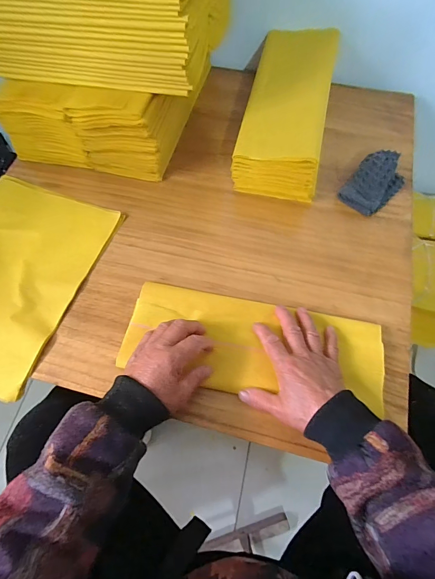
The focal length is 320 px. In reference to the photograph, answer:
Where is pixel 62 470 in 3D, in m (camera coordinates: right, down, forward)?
(-0.131, 0.152, 0.272)

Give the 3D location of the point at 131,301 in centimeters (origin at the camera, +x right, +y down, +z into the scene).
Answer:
(-11.8, 1.6, 44.6)

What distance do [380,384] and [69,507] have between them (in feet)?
1.115

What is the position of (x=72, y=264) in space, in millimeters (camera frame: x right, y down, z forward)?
(-214, -37, 475)

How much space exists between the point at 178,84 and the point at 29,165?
32.1cm

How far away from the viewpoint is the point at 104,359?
0.420 m

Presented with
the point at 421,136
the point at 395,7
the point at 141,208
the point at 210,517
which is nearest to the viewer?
the point at 141,208

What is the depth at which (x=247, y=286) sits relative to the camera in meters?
0.461

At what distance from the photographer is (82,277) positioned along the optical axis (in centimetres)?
46.8

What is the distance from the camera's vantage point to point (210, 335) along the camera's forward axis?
0.421 m

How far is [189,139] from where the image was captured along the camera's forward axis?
0.575 metres

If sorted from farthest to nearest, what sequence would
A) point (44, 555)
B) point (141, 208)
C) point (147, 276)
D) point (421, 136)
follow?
1. point (421, 136)
2. point (141, 208)
3. point (147, 276)
4. point (44, 555)

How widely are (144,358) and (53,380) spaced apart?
143 mm

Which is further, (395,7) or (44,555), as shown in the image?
(395,7)

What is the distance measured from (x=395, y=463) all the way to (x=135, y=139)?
1.639ft

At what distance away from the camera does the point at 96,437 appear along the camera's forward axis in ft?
0.950

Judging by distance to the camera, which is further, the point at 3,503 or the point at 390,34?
the point at 390,34

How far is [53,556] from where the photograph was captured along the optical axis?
25.4 centimetres

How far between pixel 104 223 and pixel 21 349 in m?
0.213

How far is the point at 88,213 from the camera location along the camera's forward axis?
1.657ft

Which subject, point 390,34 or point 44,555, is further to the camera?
point 390,34

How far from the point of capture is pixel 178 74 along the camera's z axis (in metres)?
0.426

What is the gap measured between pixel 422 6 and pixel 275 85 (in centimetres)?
82.0
